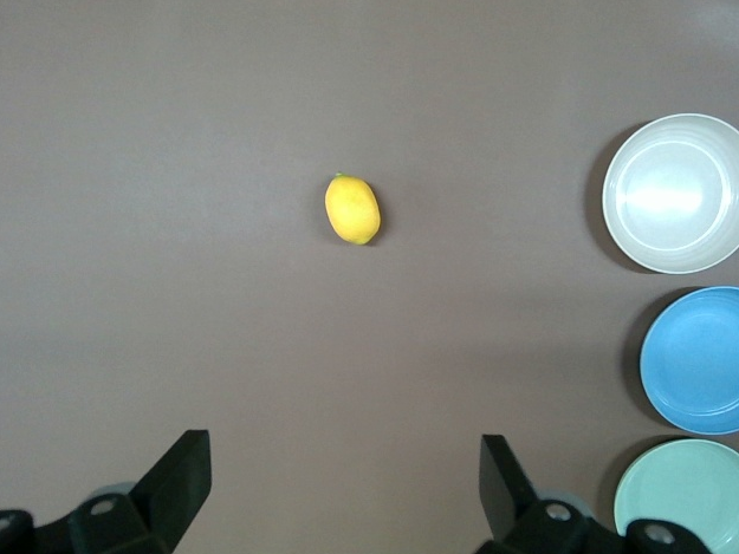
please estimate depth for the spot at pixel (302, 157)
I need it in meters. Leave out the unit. 0.600
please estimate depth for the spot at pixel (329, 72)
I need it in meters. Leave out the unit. 0.590
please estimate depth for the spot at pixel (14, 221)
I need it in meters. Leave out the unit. 0.619
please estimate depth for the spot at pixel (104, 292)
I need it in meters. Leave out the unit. 0.623
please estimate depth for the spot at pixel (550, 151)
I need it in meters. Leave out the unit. 0.589
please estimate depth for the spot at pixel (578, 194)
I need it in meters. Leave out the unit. 0.592
